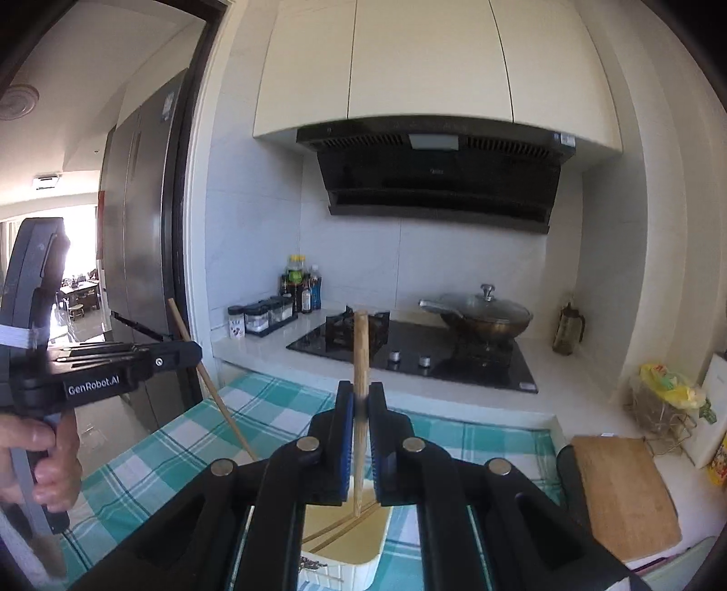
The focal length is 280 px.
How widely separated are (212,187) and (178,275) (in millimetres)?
293

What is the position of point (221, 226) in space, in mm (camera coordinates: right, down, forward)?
(-449, -288, 803)

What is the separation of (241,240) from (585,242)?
1.31m

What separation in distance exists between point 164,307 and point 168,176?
458 mm

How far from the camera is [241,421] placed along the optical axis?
0.57 meters

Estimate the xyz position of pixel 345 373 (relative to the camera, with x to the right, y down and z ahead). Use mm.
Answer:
(-35, 156, 723)

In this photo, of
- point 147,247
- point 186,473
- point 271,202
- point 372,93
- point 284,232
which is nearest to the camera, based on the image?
point 186,473

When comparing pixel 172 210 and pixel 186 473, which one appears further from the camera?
pixel 172 210

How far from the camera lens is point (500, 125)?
22.63 inches

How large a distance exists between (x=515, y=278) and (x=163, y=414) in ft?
5.67

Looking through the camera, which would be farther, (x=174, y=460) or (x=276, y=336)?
(x=276, y=336)

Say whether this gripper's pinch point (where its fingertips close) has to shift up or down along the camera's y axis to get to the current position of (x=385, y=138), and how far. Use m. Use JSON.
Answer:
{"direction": "up", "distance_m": 0.594}

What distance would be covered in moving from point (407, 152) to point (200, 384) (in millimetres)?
1072

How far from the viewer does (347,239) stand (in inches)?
47.27

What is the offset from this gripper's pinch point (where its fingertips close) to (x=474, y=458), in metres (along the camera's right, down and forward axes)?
(0.237, 0.260, 0.356)

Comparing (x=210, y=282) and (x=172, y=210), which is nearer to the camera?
(x=172, y=210)

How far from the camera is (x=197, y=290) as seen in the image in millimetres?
754

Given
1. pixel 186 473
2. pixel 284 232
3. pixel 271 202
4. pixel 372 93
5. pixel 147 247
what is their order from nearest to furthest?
pixel 186 473 → pixel 372 93 → pixel 147 247 → pixel 271 202 → pixel 284 232

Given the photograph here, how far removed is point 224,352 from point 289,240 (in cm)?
59.1

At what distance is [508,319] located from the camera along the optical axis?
699 mm

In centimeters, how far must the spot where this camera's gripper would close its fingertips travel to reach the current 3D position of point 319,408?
56.4

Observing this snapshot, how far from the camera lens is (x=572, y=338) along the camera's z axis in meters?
0.83

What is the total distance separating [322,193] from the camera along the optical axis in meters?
1.18

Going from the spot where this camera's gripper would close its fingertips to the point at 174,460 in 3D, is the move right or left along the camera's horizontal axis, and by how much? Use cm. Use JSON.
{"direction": "left", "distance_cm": 37.0}

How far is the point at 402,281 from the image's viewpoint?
45.90 inches

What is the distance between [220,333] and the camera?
2.866 ft

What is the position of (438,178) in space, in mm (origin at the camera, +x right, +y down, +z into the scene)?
(276, -472, 863)
